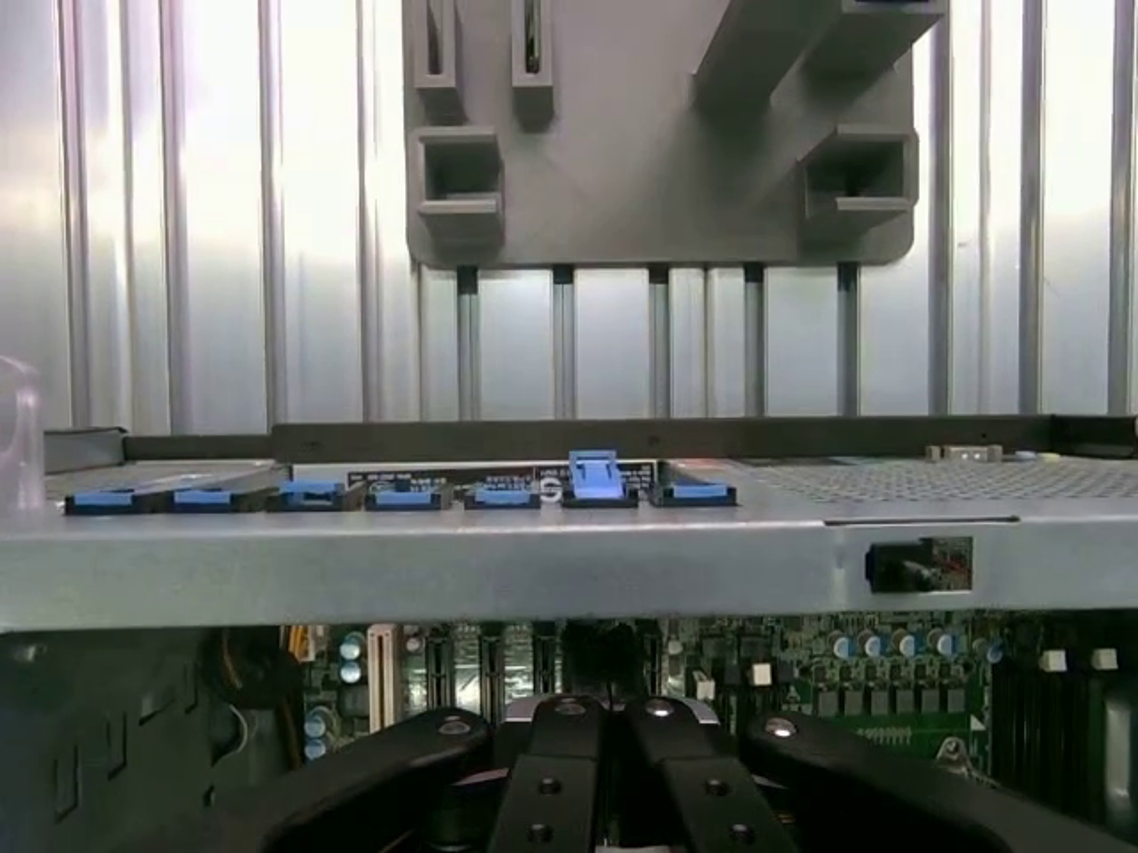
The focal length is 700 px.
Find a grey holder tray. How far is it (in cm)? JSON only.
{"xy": [587, 132], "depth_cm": 28.4}
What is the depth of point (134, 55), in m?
0.281
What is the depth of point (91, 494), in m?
0.142
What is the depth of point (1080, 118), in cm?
29.5
